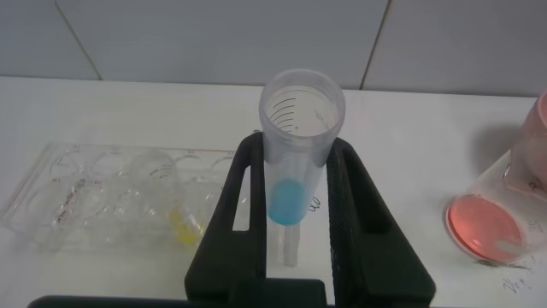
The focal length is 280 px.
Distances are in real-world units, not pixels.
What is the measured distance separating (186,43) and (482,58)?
39.5 cm

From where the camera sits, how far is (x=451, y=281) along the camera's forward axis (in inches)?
10.10

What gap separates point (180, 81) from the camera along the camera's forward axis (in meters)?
0.424

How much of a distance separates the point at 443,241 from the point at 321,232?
123 millimetres

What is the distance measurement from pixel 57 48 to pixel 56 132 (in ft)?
0.410

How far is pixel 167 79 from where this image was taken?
423 mm

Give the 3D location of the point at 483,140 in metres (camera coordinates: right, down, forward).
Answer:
(0.277, -0.021, 0.359)

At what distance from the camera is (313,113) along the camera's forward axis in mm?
121

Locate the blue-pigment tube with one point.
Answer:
(295,162)

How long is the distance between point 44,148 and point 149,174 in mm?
250

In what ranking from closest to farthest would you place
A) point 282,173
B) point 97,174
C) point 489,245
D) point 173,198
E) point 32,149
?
point 282,173
point 173,198
point 489,245
point 97,174
point 32,149

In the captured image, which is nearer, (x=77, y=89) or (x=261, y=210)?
(x=261, y=210)

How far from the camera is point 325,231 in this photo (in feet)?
0.938

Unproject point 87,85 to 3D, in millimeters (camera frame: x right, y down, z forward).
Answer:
(-284, -109, 424)

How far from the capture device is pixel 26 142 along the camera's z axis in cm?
35.7

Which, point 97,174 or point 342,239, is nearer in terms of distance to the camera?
point 342,239

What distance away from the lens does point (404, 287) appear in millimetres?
65

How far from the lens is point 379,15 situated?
0.330 metres
